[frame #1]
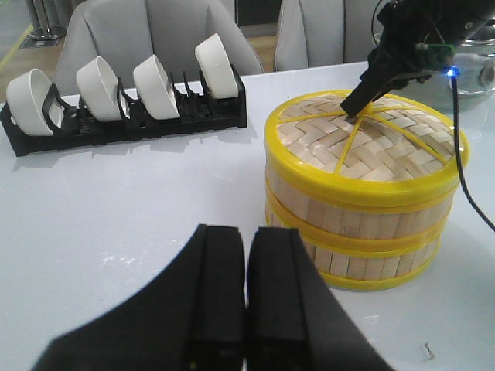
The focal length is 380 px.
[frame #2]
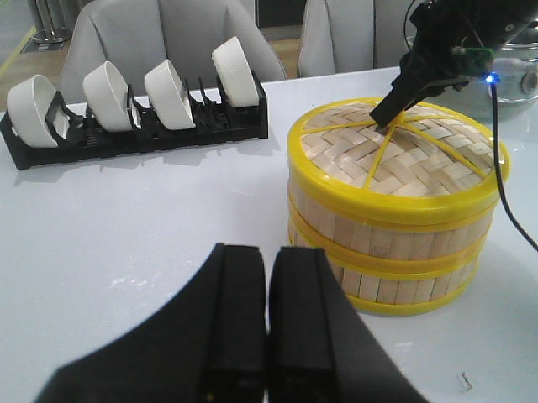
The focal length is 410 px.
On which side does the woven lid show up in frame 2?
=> Right
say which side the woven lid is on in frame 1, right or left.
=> Right
